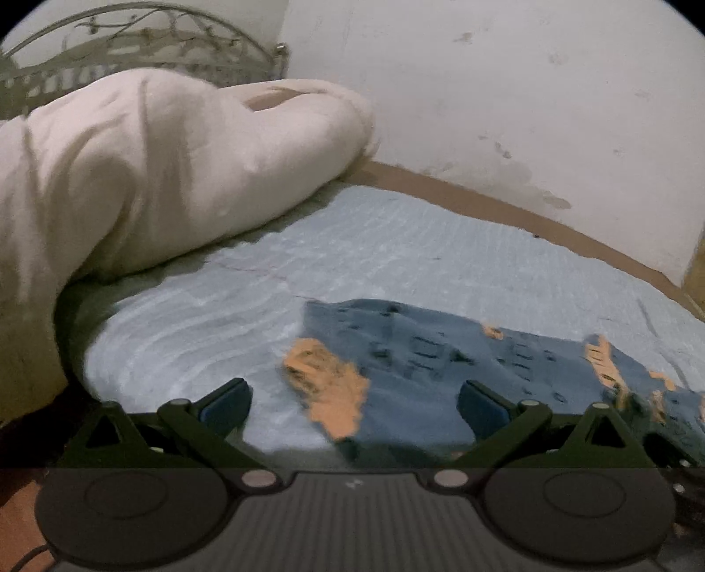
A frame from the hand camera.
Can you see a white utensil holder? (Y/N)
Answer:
N.
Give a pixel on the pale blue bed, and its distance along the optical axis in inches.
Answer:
(396, 247), 16 inches
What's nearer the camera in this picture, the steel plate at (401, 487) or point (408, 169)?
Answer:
I can't see the steel plate here.
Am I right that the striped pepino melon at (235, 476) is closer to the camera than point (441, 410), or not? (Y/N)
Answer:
I don't see the striped pepino melon anywhere in the frame.
